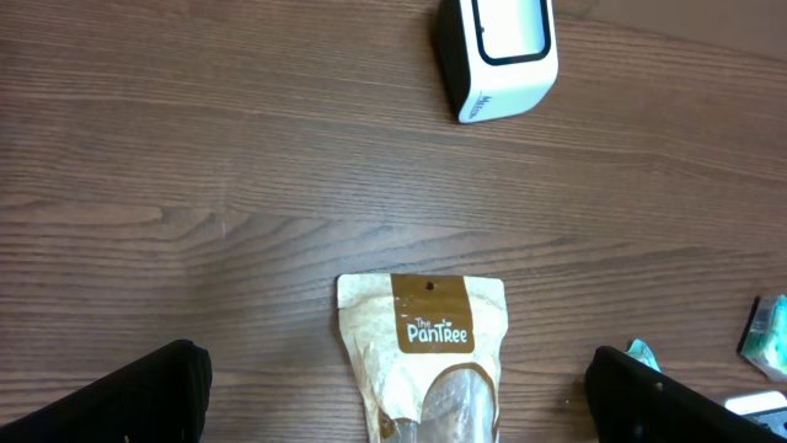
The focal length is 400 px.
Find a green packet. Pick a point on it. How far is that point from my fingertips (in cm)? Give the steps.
Where the fingertips would meet: at (391, 364), depth ≈ 9.5 cm
Green packet: at (764, 350), depth ≈ 40.0 cm
Forward = object depth - fingertip depth = 40.0 - 9.5 = 30.5 cm
Right of the fingertips ≈ 37.3 cm
Down from the fingertips ≈ 9.5 cm
Distance = √(forward² + right² + down²) = √(30.5² + 37.3² + 9.5²) = 49.1 cm
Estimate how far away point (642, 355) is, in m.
0.387
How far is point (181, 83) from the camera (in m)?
0.334
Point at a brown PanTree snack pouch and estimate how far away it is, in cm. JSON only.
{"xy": [422, 321], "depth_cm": 31.5}
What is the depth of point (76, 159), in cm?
30.4
